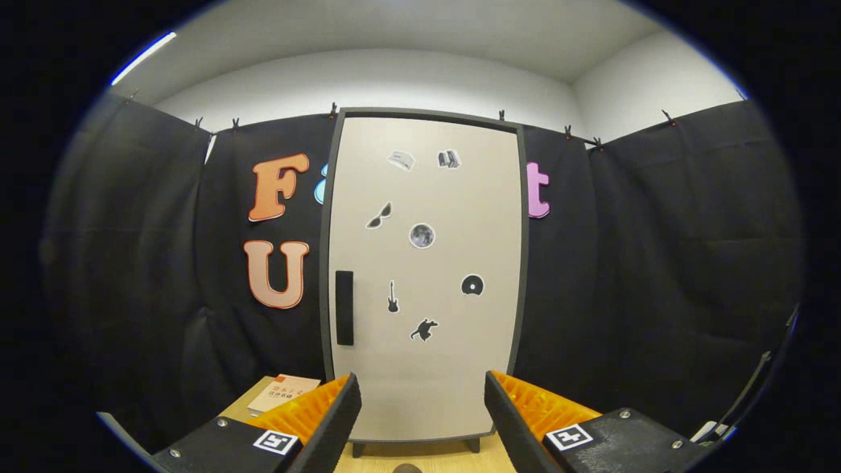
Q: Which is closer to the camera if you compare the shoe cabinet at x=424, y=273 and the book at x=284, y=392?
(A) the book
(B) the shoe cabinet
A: B
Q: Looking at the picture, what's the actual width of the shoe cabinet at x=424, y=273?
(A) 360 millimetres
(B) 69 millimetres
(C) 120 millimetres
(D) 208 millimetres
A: A
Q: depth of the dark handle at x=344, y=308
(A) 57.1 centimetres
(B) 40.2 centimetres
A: B
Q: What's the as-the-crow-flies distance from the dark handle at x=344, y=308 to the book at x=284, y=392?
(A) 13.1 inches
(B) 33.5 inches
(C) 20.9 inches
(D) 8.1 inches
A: C
